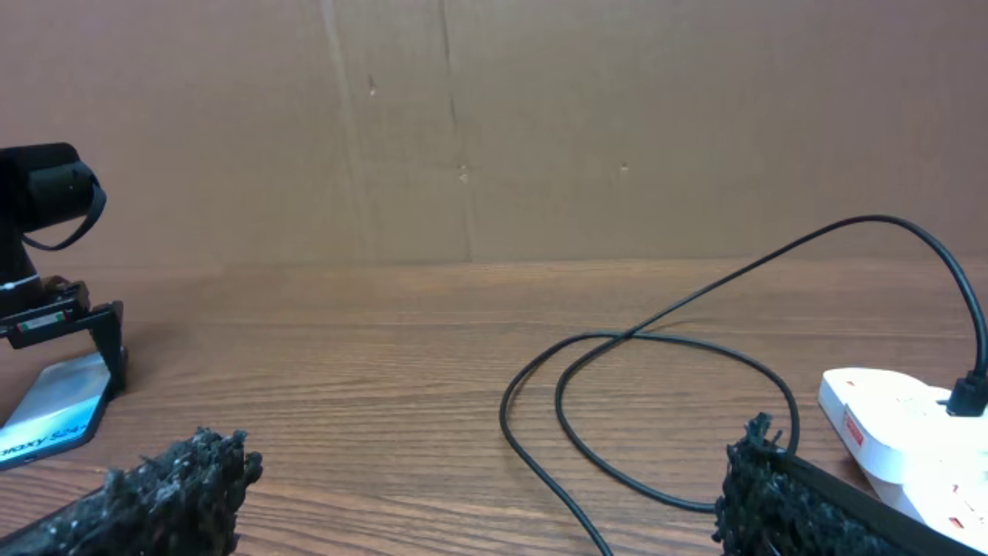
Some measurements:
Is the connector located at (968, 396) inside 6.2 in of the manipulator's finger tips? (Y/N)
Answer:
N
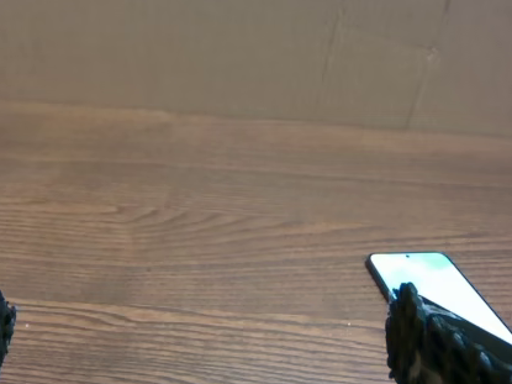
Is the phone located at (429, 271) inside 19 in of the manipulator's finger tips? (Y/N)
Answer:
Y
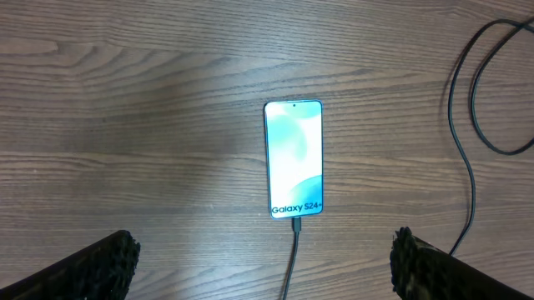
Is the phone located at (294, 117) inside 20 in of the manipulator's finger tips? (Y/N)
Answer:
Y
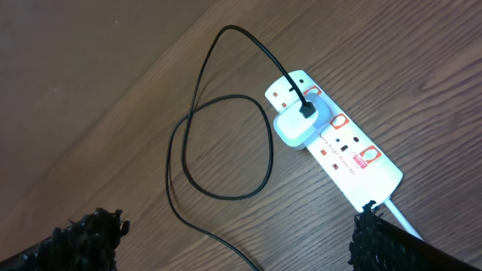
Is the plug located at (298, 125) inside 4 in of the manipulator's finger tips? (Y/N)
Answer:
N
